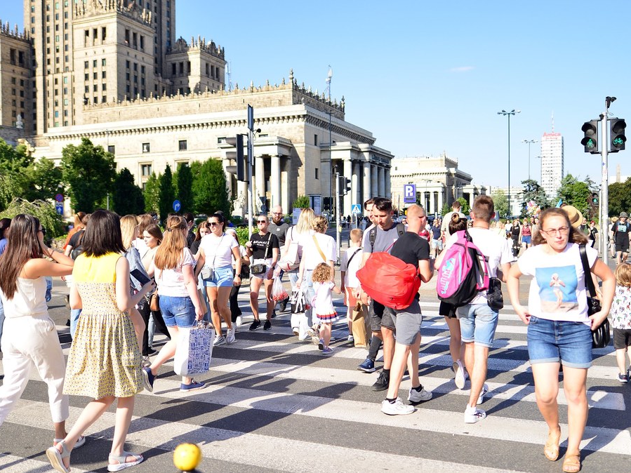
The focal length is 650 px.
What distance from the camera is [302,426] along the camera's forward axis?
5616 mm

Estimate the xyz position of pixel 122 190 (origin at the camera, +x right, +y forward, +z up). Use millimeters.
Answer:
(-19578, 65400, 4657)

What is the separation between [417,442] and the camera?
5.19 meters

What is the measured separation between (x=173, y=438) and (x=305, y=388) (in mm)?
1928

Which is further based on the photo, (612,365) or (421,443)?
(612,365)

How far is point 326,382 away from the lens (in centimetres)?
720

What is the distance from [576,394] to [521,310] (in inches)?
30.6

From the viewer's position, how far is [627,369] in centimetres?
757

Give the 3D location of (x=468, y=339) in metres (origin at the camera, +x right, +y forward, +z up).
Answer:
(1.42, 6.10, -0.96)

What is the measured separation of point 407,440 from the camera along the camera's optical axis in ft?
17.2

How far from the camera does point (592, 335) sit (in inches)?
187

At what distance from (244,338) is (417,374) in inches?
163

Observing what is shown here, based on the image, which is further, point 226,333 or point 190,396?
point 226,333

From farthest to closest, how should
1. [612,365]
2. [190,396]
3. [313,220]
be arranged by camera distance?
[313,220], [612,365], [190,396]

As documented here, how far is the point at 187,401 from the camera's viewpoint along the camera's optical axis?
6.50 meters

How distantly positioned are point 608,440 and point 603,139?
8.91 meters

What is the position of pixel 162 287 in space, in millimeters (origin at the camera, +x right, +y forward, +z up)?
(-1608, 6788, -535)

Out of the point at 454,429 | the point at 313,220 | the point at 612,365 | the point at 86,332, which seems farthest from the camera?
the point at 313,220

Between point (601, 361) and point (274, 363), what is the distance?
4071 millimetres

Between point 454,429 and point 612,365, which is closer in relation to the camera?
point 454,429

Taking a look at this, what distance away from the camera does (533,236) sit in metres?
5.26

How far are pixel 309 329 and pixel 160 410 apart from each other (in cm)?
355

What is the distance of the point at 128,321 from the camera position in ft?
15.5
